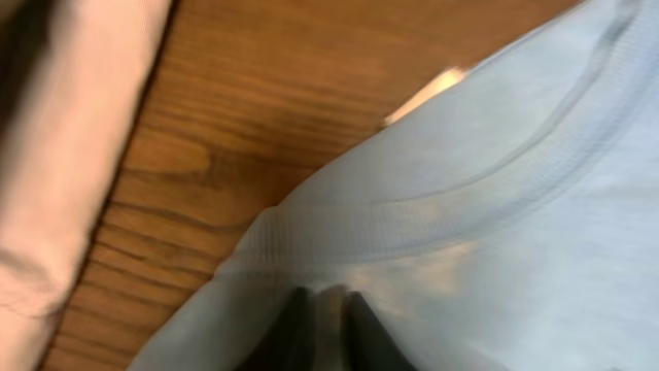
For alignment with the white cloth at (69, 127), how should the TCP move sideways and vertically in the tool frame, in cm?
Answer:
left: 8.1, then up: 4.3
Along the direction of approach, how far does the white cloth at (69, 127) lie ahead of the tips, in cm?
Answer:
3.0
